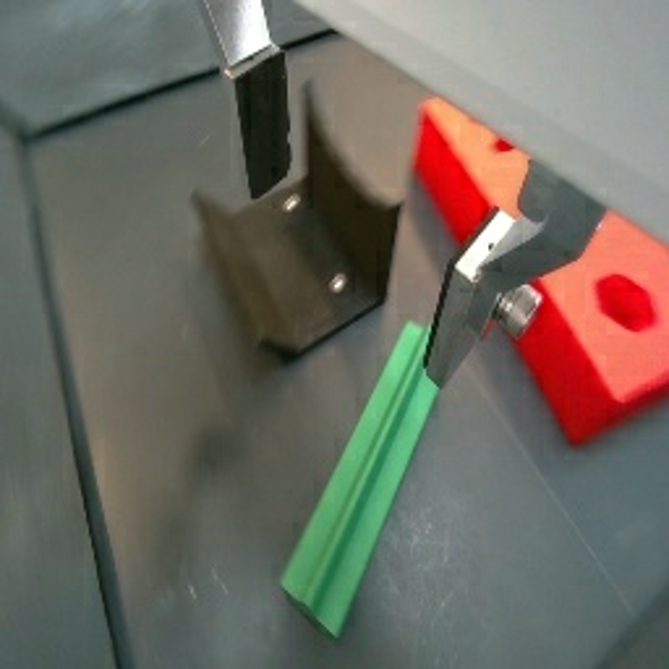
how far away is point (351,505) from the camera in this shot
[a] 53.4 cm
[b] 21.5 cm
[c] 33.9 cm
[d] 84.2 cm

[b] 21.5 cm

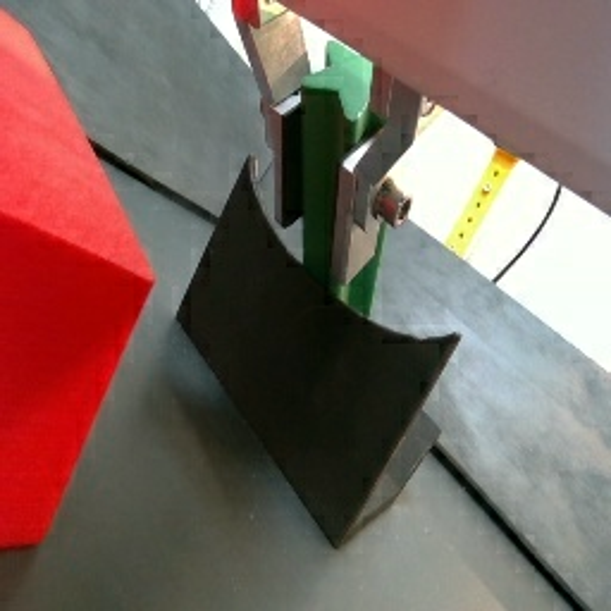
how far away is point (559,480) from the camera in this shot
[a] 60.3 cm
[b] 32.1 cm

[b] 32.1 cm

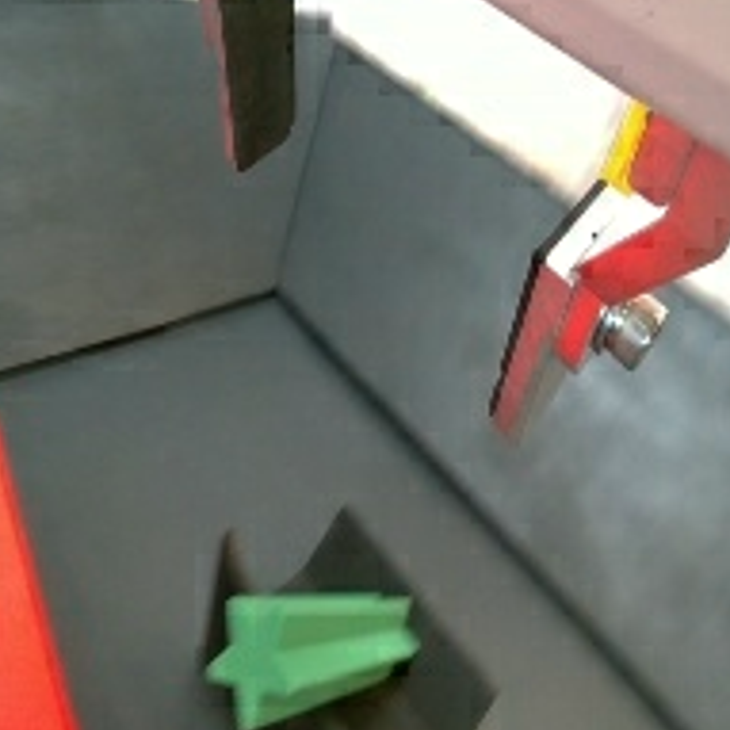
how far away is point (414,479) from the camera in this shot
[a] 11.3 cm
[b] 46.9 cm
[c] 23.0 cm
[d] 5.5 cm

[b] 46.9 cm

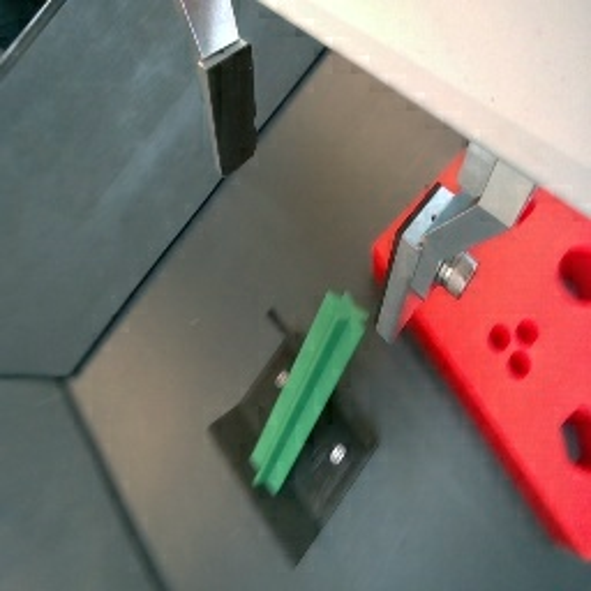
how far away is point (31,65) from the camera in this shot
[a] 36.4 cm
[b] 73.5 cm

[a] 36.4 cm

